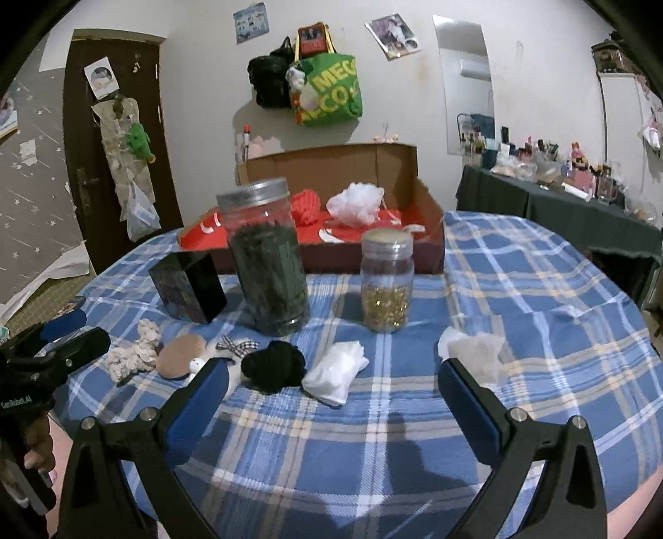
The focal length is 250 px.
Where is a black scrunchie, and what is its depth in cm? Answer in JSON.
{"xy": [273, 366], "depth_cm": 15.8}
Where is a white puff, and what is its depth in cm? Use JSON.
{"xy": [354, 205], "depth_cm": 38.5}
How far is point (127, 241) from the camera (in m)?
1.069
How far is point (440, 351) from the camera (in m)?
0.173
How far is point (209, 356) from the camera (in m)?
0.183
